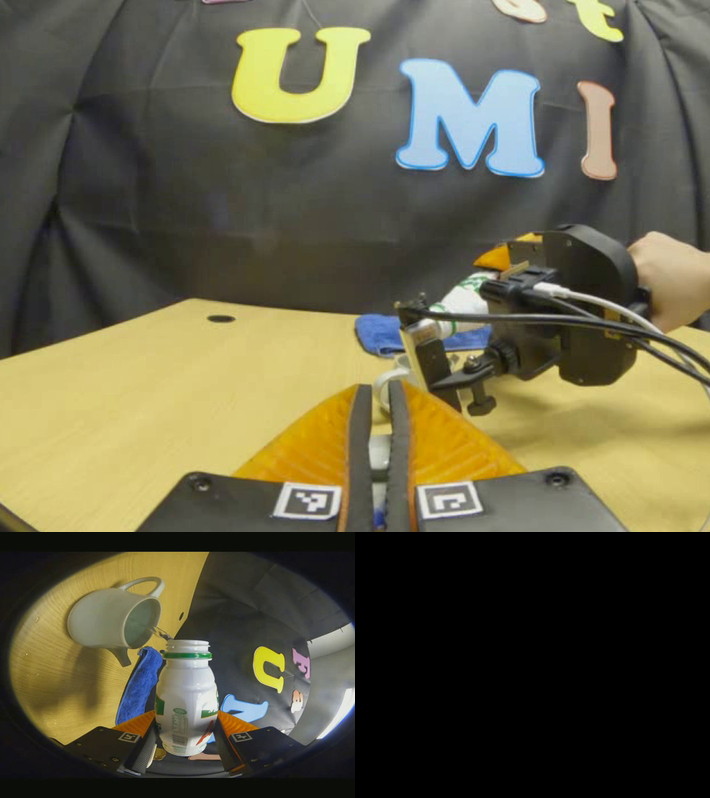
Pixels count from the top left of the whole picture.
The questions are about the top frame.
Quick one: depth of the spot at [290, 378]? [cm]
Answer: 46.7 cm
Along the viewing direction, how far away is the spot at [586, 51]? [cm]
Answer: 75.1 cm
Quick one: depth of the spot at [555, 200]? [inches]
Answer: 30.9 in
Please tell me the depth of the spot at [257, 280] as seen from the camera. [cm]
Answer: 84.0 cm
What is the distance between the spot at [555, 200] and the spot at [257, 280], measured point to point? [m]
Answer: 0.751 m
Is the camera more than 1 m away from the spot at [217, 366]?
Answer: no
